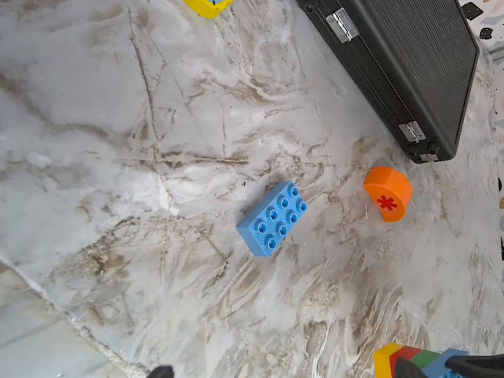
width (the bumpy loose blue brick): 4 centimeters
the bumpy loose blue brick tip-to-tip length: 6 centimeters
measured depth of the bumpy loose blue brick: 28 centimeters
